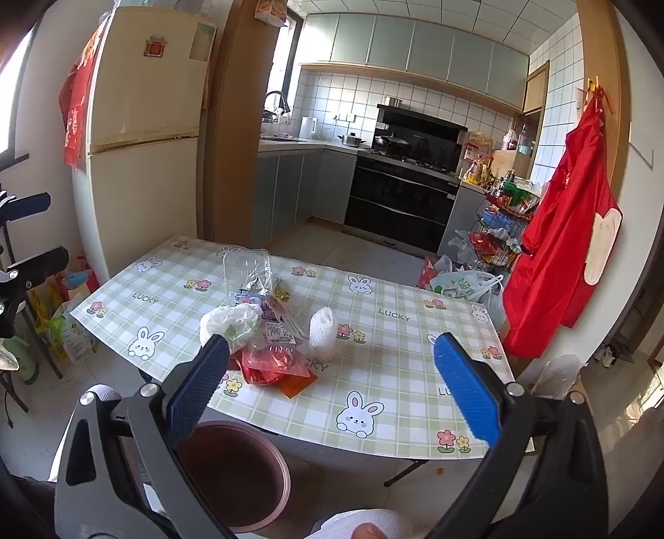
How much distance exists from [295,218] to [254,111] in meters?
1.151

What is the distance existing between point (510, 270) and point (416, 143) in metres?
1.498

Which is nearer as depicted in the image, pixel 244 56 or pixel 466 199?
pixel 244 56

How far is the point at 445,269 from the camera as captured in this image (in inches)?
64.56

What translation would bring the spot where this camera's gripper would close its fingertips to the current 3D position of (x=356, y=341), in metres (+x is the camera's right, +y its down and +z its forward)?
(0.056, 0.143, 0.457)

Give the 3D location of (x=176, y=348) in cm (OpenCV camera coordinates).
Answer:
(-33.3, 17.7, 45.4)

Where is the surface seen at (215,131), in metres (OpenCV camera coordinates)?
(-0.470, -0.540, 0.846)

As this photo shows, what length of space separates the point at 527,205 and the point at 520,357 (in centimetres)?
100.6

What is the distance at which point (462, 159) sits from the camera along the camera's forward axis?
210.6 cm

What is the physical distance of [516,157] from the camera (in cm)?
136.3

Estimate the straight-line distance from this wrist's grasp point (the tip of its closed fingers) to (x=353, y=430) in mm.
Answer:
361

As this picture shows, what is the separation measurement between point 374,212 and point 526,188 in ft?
4.395

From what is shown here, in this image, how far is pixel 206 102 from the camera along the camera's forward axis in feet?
2.504

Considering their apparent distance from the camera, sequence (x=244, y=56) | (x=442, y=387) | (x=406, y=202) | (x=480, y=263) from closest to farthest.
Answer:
(x=442, y=387)
(x=244, y=56)
(x=480, y=263)
(x=406, y=202)

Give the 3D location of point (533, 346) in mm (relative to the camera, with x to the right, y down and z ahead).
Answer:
(721, 291, 673)

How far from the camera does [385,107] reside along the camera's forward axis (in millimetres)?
2106

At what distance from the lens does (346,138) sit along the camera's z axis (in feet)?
7.847

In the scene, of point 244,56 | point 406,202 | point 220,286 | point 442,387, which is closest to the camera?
point 442,387

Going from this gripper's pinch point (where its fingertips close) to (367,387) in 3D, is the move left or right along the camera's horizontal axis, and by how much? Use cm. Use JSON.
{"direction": "right", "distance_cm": 7.0}

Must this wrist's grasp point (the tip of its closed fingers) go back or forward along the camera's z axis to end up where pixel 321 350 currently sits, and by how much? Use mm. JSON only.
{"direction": "forward", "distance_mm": 344}

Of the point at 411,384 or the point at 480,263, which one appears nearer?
the point at 411,384

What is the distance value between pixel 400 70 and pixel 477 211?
1448mm

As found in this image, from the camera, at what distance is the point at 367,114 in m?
2.341

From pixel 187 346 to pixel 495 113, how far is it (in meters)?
2.931

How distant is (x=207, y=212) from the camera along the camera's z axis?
3.389 feet

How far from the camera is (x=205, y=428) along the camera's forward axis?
412mm
